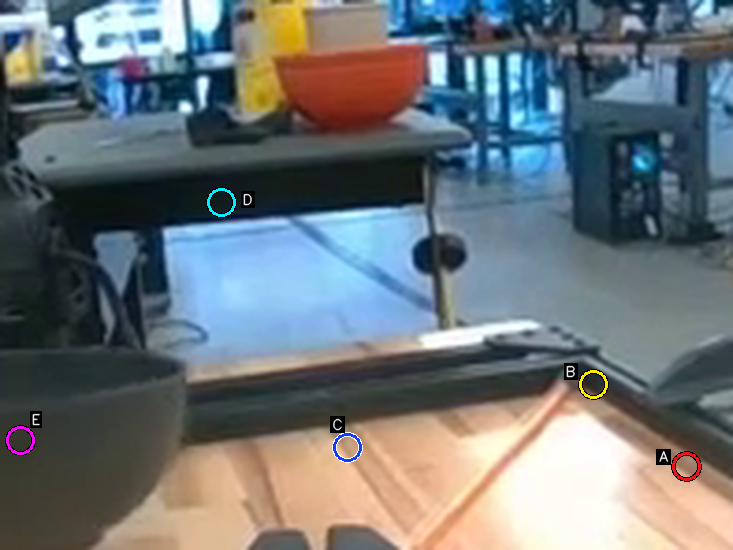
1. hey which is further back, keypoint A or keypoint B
keypoint B
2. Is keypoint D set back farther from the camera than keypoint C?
yes
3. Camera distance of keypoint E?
455 millimetres
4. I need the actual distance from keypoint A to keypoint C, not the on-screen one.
193 millimetres
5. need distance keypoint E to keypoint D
615 millimetres
